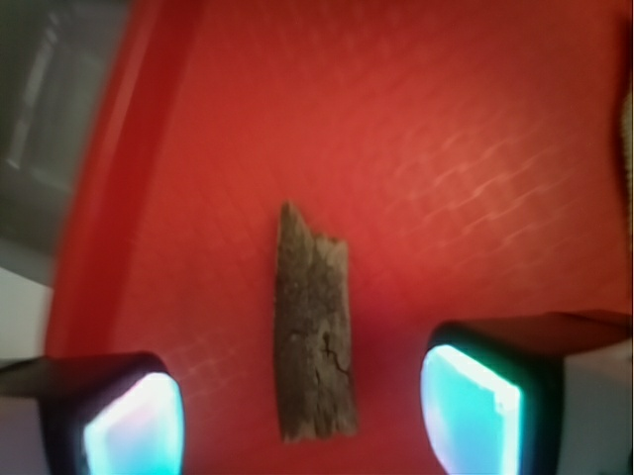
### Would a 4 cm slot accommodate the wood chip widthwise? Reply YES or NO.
YES.

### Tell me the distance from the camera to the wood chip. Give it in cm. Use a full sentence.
The estimated depth of the wood chip from the camera is 9.3 cm.

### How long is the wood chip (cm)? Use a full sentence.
The object referred to as the wood chip is roughly 6.2 cm long.

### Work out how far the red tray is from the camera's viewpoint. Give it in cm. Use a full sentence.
The distance between the lens and the red tray is 10.2 cm.

